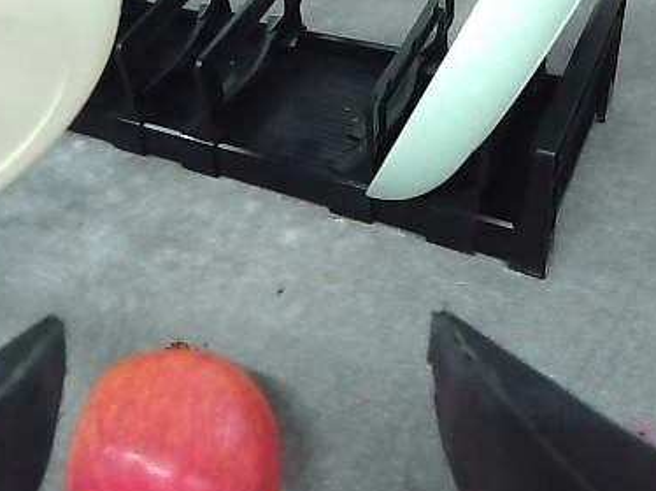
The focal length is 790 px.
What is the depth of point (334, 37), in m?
0.47
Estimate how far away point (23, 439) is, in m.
0.10
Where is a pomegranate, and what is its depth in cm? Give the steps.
Pixel: (172, 467)
Edges: (69, 458), (279, 458)
Apparent span = 279 - 69 = 210 px
Physical span ≈ 7.2 cm
Depth = focal length · physical span / apparent span = 790 · 7.2 / 210 = 27.1 cm
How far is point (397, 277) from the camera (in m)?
0.37
